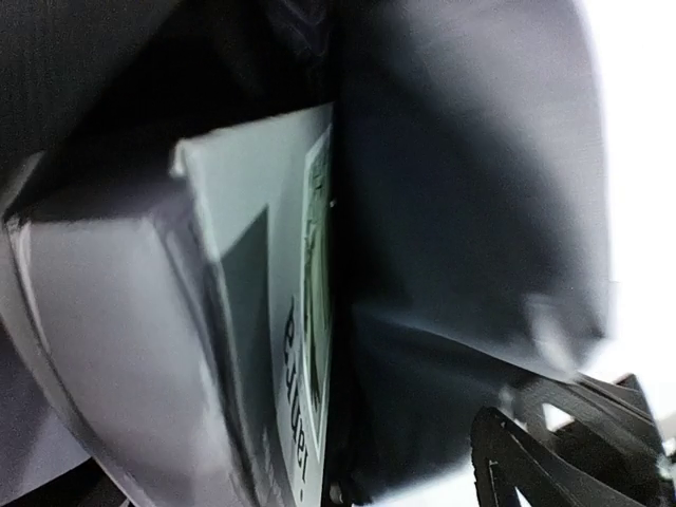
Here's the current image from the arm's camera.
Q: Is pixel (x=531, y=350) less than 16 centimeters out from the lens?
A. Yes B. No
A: A
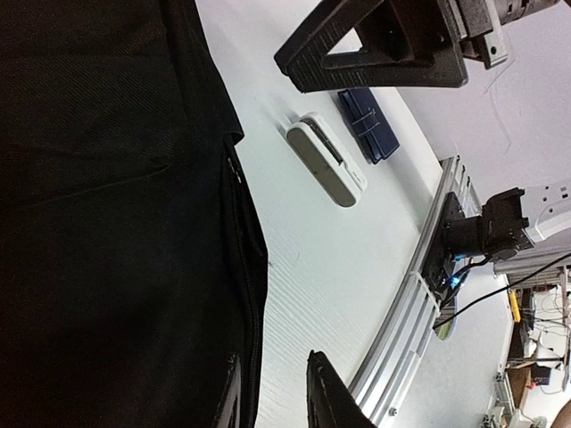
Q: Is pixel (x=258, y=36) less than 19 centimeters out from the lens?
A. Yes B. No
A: B
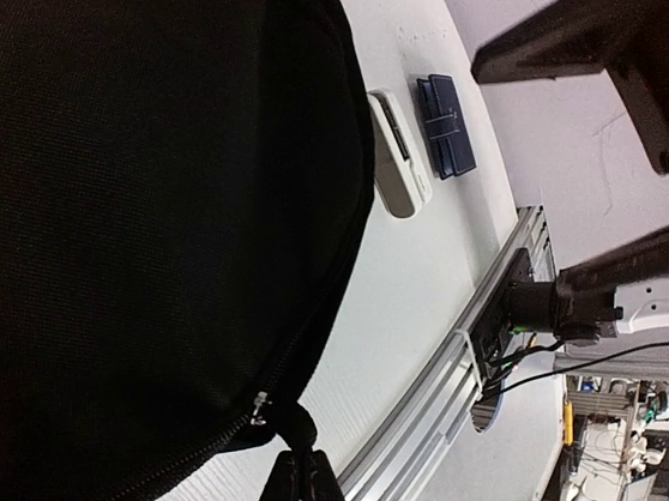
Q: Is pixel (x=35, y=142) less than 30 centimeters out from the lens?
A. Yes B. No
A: A
